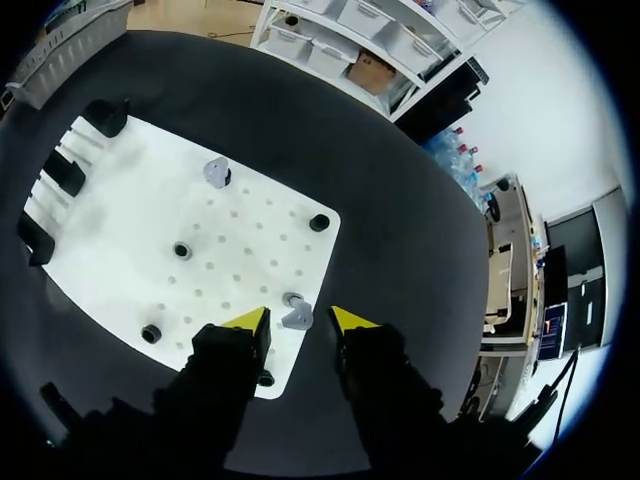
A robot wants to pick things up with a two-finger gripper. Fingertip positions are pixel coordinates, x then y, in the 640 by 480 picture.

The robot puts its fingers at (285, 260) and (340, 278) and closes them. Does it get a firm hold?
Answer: No

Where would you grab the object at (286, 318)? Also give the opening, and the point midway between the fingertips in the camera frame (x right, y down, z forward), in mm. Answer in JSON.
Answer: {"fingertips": [[257, 335], [315, 292]], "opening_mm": 49, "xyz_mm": [-13, 54, 133]}

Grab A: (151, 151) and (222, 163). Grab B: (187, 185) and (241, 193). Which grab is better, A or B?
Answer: B

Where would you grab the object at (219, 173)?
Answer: [[175, 180], [255, 195]]

